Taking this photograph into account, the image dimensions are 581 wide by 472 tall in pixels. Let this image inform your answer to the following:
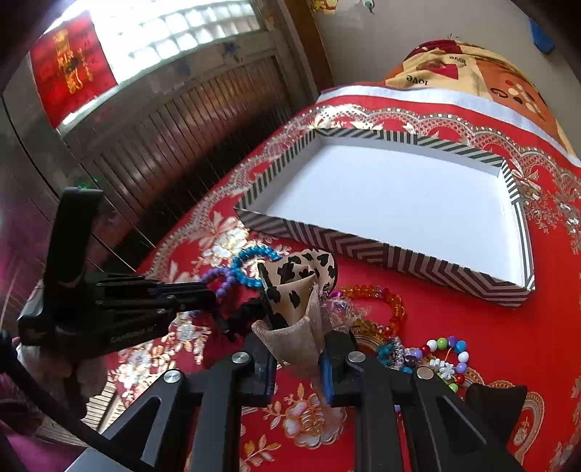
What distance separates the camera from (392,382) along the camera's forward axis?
0.064 m

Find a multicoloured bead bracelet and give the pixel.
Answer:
(443, 356)

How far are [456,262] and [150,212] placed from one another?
548 millimetres

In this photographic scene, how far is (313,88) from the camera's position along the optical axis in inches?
25.65

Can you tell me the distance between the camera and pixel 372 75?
578 millimetres

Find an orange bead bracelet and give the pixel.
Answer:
[387, 298]

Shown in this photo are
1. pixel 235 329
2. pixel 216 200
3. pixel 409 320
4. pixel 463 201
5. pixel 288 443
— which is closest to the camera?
pixel 288 443

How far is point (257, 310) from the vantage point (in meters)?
0.189

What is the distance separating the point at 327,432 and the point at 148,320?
151mm

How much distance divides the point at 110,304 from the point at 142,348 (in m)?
0.154

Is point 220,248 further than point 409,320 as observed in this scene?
Yes

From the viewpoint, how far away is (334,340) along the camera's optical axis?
0.287 feet

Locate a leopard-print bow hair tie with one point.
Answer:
[294,294]

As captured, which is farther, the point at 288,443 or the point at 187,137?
the point at 187,137

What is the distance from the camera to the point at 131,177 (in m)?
0.359

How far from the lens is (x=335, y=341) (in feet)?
0.284

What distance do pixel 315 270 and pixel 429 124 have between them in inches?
15.53

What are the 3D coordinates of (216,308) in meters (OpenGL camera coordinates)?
(-0.075, -0.051, -0.209)

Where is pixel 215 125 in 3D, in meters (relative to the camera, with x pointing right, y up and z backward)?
(-0.196, 0.335, -0.475)

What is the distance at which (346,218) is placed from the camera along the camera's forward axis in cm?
24.9
